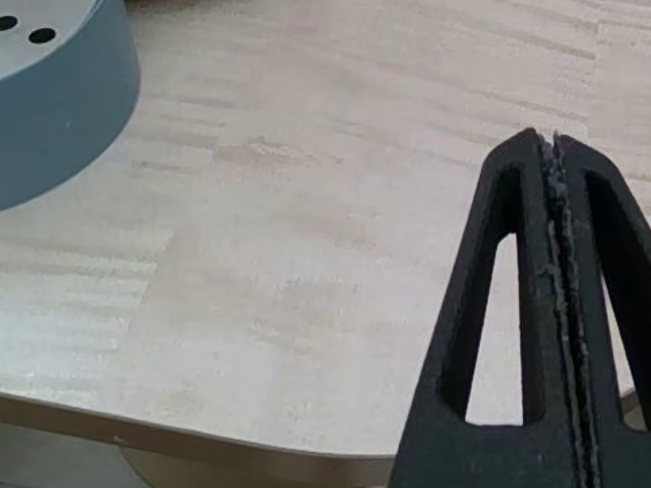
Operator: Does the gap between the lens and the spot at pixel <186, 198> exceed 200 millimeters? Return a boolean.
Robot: true
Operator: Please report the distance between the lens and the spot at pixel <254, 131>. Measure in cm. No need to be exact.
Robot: 31 centimeters
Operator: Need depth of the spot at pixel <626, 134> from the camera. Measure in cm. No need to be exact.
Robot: 30 centimeters
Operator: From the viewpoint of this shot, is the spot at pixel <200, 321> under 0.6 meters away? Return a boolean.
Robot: true
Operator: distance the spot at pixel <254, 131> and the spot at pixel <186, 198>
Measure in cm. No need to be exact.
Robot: 4 centimeters
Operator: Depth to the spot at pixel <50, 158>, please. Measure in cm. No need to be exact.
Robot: 29 centimeters
